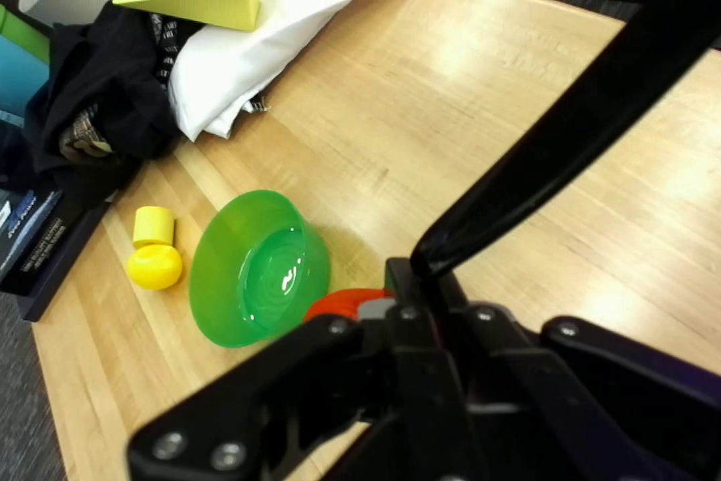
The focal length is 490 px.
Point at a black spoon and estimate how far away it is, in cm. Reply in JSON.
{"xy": [565, 133], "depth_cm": 9.6}
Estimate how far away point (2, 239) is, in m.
0.625
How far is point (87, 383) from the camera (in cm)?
52.6
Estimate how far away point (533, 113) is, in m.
0.316
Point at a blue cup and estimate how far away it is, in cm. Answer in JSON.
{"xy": [1, 70], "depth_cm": 57.6}
